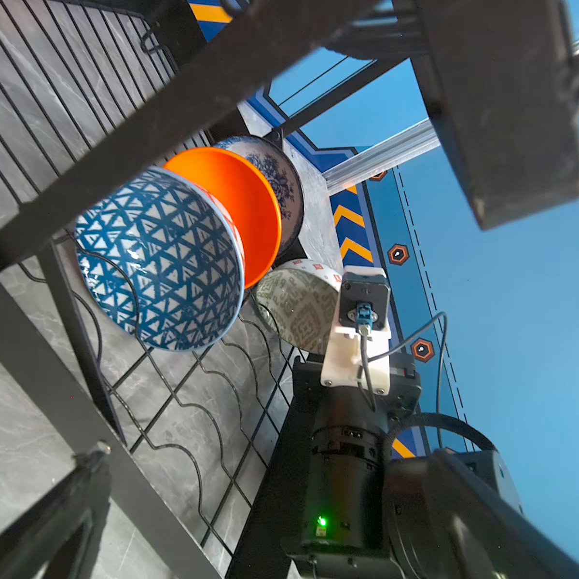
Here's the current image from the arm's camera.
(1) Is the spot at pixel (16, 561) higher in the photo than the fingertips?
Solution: No.
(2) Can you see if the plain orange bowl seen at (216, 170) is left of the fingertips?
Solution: Yes.
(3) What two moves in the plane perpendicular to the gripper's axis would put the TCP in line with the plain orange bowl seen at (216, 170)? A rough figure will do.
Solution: Left 2in; up 2in.
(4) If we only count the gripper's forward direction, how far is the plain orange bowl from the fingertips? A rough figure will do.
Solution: Around 8in.
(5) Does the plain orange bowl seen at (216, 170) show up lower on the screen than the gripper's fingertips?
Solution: No.
